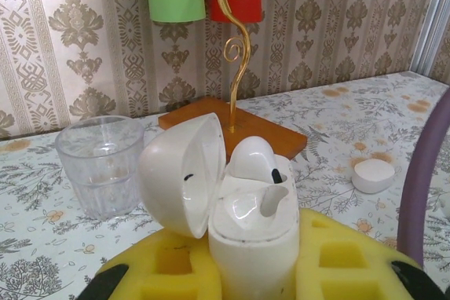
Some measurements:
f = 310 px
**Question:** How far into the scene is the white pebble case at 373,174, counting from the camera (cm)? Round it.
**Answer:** Roughly 39 centimetres from the viewpoint.

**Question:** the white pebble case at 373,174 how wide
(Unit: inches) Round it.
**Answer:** About 2 inches, judging by the image.

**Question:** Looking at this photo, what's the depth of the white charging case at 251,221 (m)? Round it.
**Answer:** It's about 0.06 metres away.

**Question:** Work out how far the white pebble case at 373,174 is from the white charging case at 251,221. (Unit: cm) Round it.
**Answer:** Looks like 37 centimetres.

